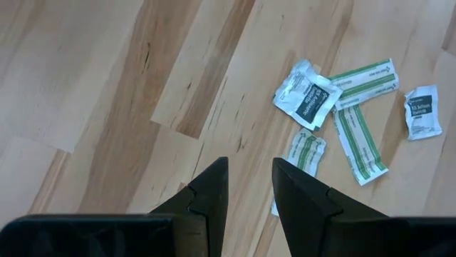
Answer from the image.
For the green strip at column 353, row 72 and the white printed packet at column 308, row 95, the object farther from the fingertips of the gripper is the green strip.
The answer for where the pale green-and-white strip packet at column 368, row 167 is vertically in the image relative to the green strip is down.
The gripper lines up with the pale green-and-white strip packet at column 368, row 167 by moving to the right.
